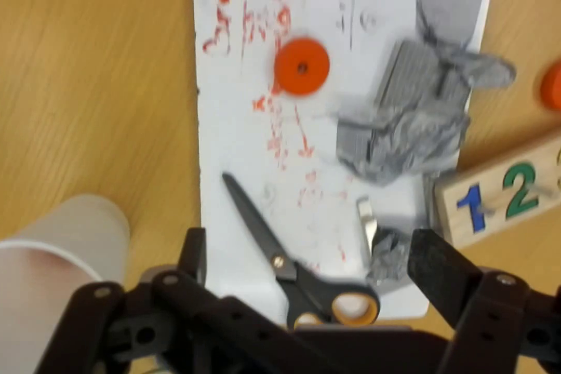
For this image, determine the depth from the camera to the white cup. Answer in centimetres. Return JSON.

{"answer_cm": 23.8}

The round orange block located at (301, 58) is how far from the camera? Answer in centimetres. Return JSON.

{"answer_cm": 25.2}

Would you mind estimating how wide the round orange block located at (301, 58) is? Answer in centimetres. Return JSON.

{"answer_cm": 3.7}

